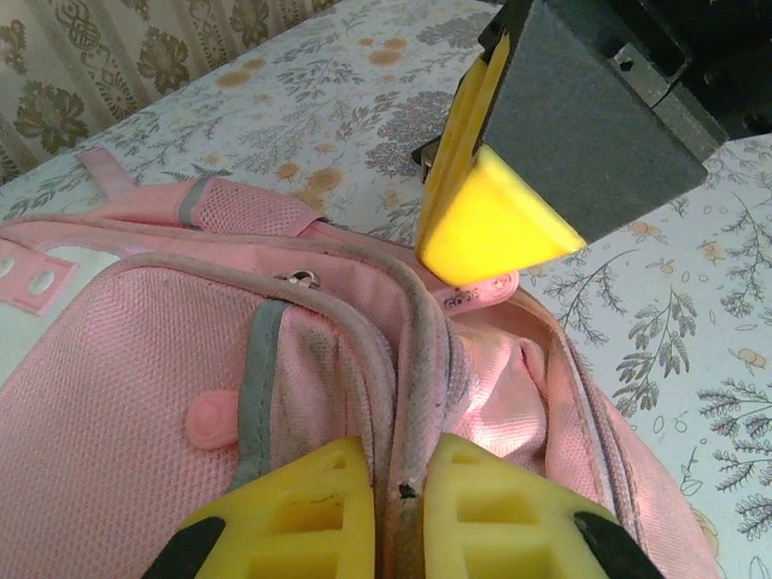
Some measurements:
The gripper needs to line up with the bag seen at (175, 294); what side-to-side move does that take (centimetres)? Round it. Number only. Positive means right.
-7
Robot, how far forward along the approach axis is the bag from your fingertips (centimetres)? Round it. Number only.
5
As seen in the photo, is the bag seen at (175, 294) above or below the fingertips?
above
